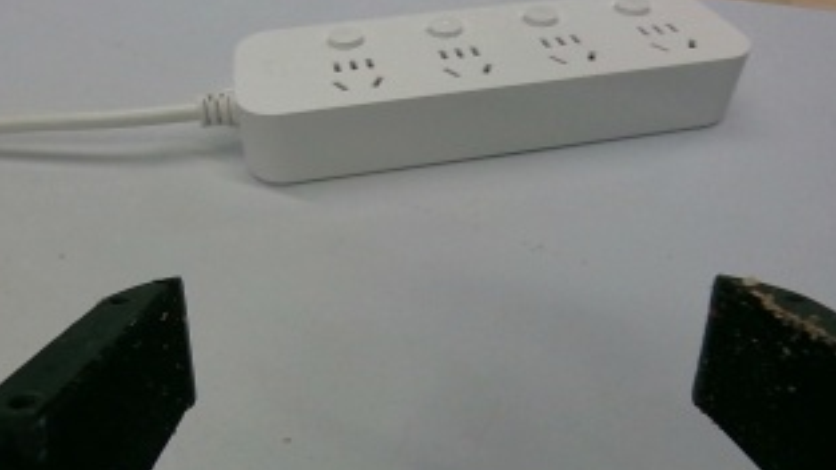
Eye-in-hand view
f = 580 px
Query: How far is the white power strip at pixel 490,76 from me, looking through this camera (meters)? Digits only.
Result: 0.213
